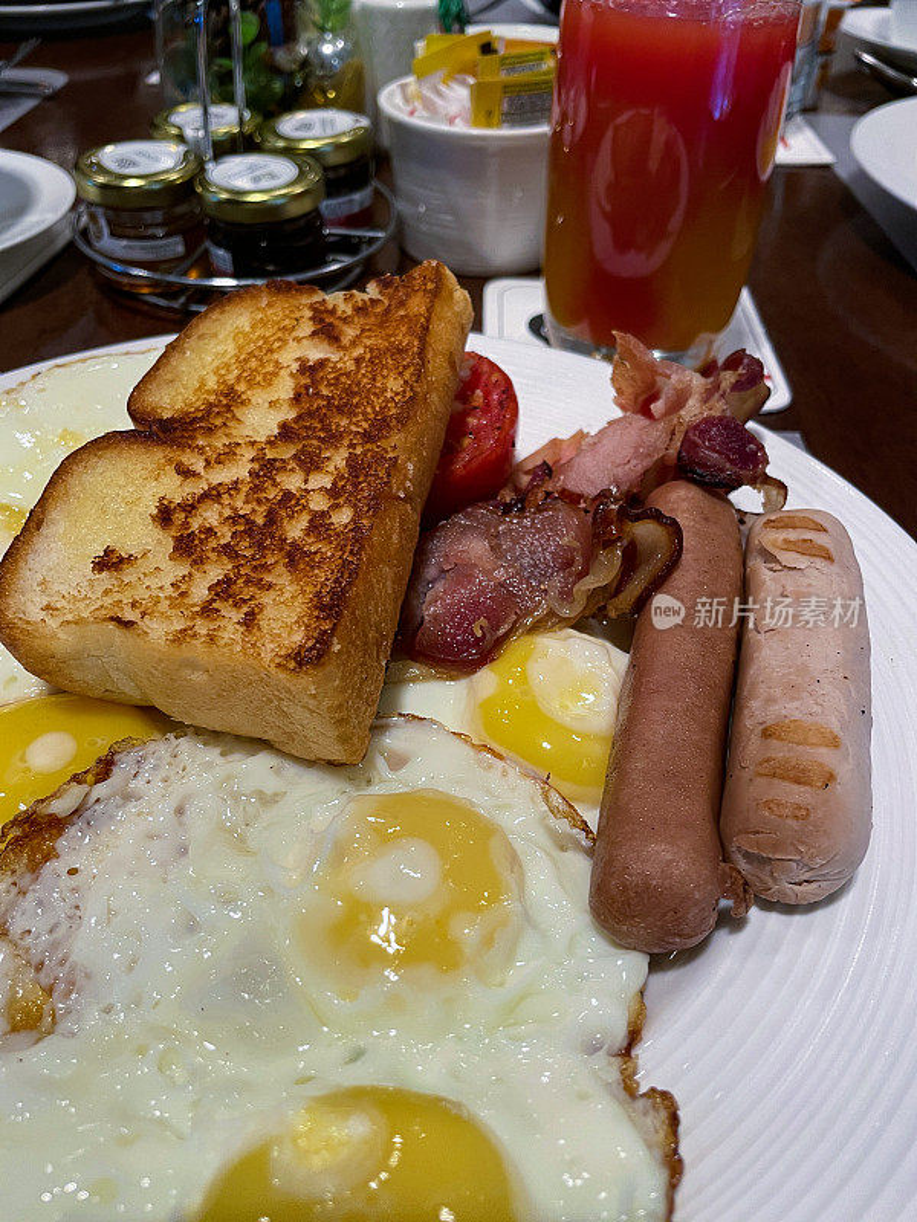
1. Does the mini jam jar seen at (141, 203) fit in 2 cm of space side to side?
no
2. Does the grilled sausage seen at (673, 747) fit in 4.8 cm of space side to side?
yes
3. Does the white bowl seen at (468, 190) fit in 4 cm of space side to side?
no
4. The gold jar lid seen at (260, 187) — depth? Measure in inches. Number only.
15.4
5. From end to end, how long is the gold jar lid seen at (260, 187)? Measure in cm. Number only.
4.2
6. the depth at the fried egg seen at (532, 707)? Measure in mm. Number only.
274
